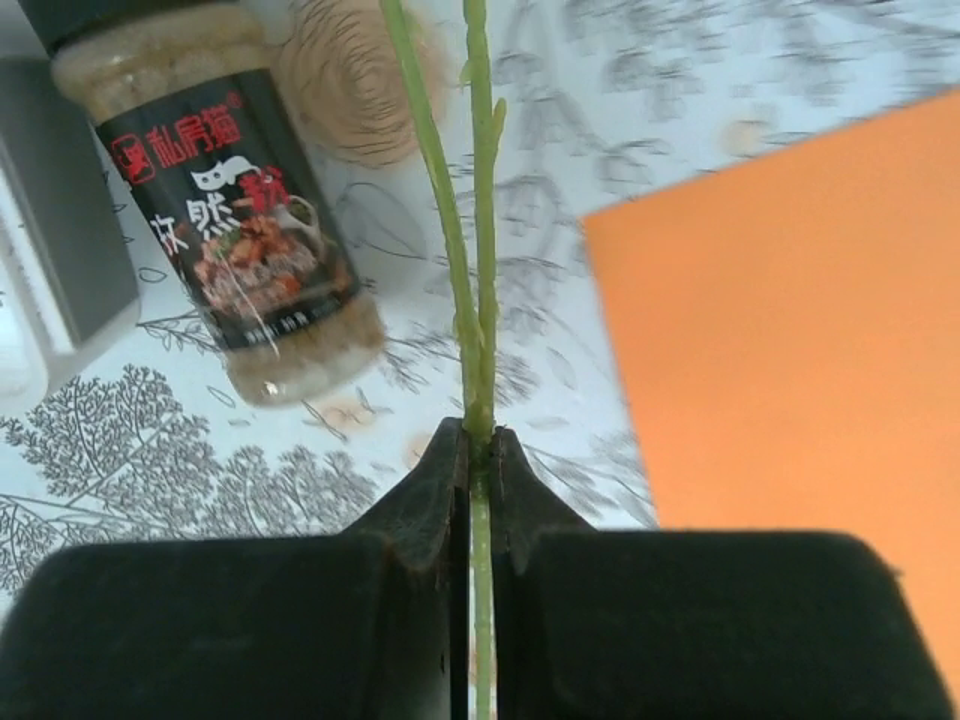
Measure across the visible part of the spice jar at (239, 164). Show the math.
True size: about 3.5 cm
Opposite edges: (141, 209), (298, 138)
Size in pixels = sqrt((298 - 141)^2 + (209 - 138)^2) = 172 px
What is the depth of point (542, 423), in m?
0.181
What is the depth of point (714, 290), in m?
0.165
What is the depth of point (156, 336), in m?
0.164
